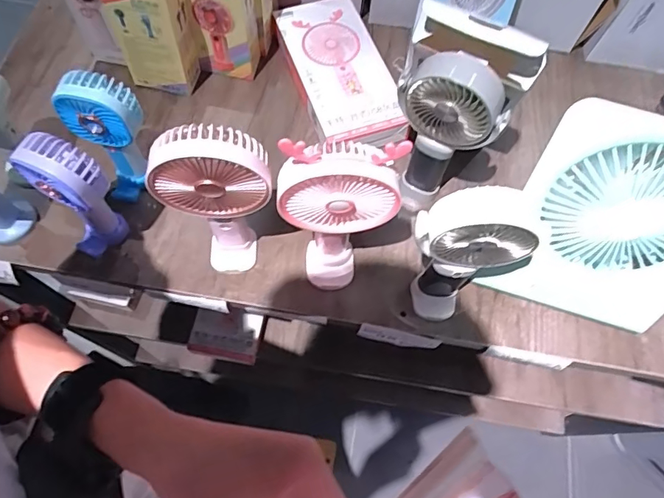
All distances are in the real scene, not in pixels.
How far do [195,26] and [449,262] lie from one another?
44.8cm

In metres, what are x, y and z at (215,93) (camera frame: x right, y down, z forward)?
(-0.170, -0.227, 0.688)

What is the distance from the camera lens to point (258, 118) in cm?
67.4

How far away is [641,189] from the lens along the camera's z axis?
44.4 centimetres

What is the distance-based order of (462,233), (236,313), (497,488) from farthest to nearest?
1. (236,313)
2. (462,233)
3. (497,488)

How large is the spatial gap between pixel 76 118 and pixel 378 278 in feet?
1.212

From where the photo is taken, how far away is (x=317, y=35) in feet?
2.195

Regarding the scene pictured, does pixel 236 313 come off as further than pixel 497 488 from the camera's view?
Yes

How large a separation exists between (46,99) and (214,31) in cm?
26.7

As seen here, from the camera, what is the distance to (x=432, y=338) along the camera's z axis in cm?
54.8

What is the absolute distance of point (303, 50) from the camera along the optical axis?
0.661m

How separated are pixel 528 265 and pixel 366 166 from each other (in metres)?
0.247

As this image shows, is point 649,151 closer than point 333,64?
Yes

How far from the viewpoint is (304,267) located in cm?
56.1

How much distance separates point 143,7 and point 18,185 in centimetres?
26.6

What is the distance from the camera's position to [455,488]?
233mm

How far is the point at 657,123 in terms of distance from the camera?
0.410 metres

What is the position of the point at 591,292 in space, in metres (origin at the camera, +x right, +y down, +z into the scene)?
(0.294, 0.050, 0.532)

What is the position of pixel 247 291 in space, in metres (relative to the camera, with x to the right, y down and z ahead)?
(-0.098, 0.049, 0.546)

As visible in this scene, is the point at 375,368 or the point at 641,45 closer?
the point at 641,45

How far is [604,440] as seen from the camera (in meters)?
1.341

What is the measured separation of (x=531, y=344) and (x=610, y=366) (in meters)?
0.094

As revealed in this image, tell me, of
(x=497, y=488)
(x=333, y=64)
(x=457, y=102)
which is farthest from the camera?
(x=333, y=64)
